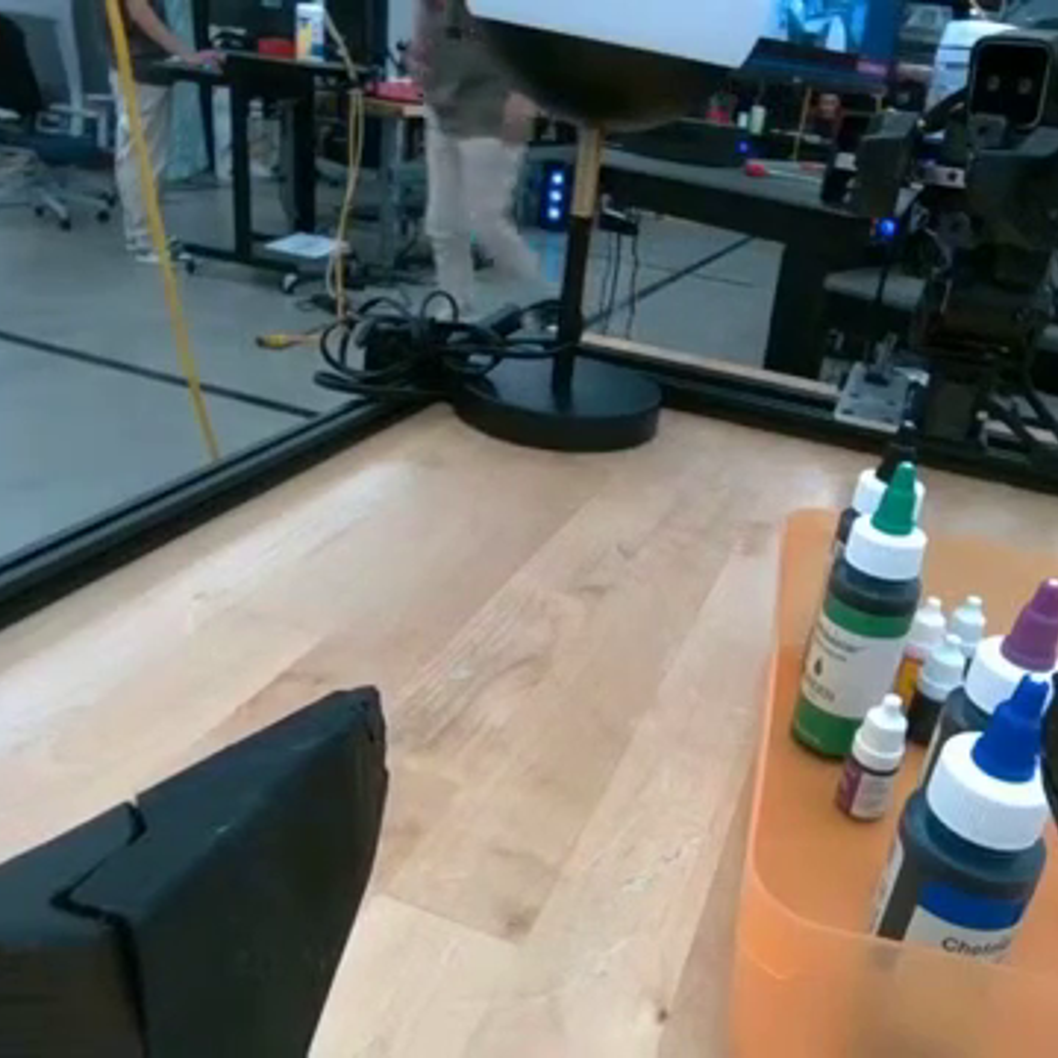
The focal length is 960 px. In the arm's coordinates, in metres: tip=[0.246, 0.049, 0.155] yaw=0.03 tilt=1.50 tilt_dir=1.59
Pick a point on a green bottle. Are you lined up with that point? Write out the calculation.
Green bottle: pixel (874, 636)
Going straight down, the gripper lands: below the image
Error right in the image ~ 0.099 m
Error up in the image ~ 0.217 m
Image right, in the arm's axes = (cos(yaw), sin(yaw)) = (cos(0.03), sin(0.03)) = (1.000, 0.030)
Image up, in the arm's axes = (-sin(yaw), cos(yaw)) = (-0.030, 1.000)
Move = error right * image right + error up * image up = 0.099 * (1.000, 0.030) + 0.217 * (-0.030, 1.000) = (0.092, 0.220) m
Target = tip + move = (0.246, 0.049) + (0.092, 0.220) = (0.338, 0.269) m
Distance to move = sqrt(0.092**2 + 0.220**2) = 0.238 m
Lined up (within 0.02 m)? 0.238 >= 0.02, so no
